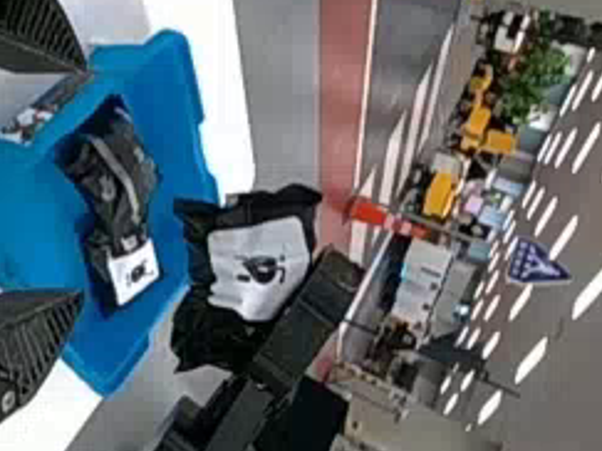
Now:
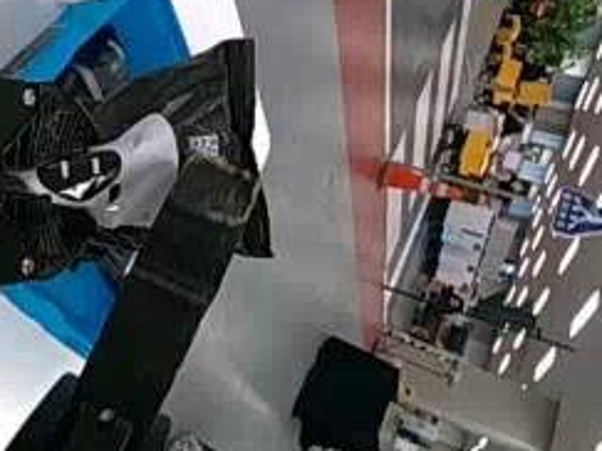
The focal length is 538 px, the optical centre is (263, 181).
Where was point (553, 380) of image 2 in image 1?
[496, 423]
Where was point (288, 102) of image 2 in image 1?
[269, 129]
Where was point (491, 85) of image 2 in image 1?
[460, 130]
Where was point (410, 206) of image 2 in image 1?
[372, 241]
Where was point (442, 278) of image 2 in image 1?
[397, 314]
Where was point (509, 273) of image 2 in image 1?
[462, 315]
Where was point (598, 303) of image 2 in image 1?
[544, 351]
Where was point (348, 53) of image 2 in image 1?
[328, 89]
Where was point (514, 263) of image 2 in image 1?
[467, 305]
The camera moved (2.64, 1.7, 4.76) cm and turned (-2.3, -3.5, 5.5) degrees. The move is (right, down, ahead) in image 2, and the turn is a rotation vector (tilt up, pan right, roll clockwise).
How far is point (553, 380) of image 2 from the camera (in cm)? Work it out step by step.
Match in image 1: (496, 423)
Lens distortion: small
With the camera's turn undone = (496, 423) rotated by (2.3, 3.5, -5.5) degrees = (554, 379)
Disparity in x = 554 − 553 = 1 px, too small to triangulate
Depth ≈ 630.4 cm
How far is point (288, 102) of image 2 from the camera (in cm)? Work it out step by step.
Match in image 1: (269, 129)
Lens distortion: small
With the camera's turn undone = (269, 129) rotated by (2.3, 3.5, -5.5) degrees = (296, 105)
Disparity in x = 296 − 288 = 8 px, too small to triangulate
Depth ≈ 278.4 cm
